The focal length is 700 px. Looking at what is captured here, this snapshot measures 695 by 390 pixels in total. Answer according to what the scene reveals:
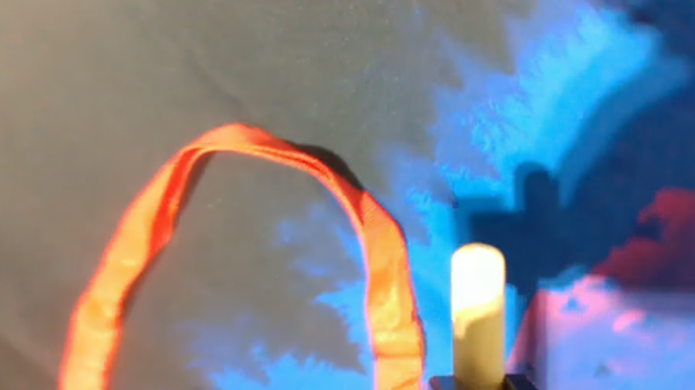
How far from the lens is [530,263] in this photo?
1.137ft

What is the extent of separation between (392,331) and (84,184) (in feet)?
0.592

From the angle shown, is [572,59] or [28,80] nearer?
[572,59]

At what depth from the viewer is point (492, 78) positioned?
321 mm

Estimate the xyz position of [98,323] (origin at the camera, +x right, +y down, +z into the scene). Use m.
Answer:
(-0.141, 0.073, 0.400)

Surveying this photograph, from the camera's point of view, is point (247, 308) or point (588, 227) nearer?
point (588, 227)

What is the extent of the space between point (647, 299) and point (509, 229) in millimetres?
76

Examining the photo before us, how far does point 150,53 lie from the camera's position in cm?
34.7

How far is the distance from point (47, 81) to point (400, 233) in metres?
0.193

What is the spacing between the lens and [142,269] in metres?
0.386

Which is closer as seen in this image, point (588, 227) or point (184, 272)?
point (588, 227)

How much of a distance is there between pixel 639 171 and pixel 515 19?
0.091m

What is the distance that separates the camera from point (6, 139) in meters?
0.377

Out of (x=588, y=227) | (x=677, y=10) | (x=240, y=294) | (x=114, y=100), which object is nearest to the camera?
(x=677, y=10)

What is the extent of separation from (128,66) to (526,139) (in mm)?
196

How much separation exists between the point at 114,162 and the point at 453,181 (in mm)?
175

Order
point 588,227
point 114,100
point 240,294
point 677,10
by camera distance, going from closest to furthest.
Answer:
1. point 677,10
2. point 588,227
3. point 114,100
4. point 240,294

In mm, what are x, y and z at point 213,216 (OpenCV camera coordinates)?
(-70, 12, 371)

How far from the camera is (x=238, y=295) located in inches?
15.13

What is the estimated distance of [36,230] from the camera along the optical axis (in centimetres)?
39.2

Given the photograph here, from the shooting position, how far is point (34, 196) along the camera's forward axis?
38.5cm

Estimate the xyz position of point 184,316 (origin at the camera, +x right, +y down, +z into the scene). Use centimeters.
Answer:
(-9.2, 6.8, 39.5)

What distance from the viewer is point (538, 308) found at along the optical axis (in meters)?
0.353
